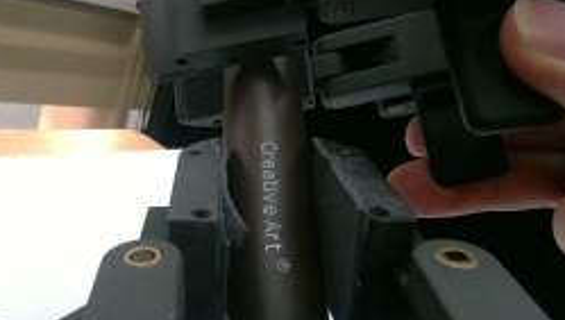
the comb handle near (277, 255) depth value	8.7 cm.
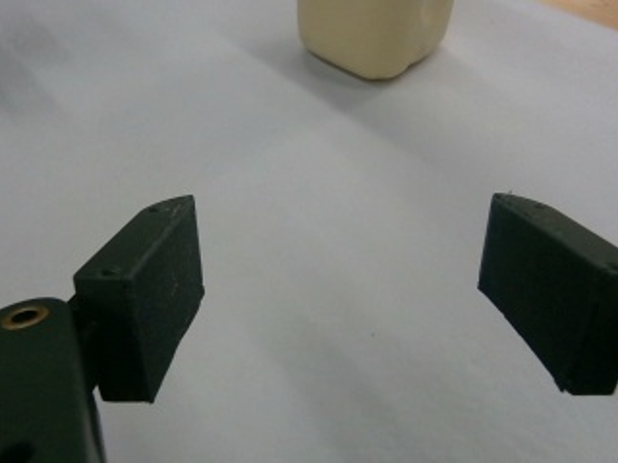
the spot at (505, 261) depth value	9.6 cm.
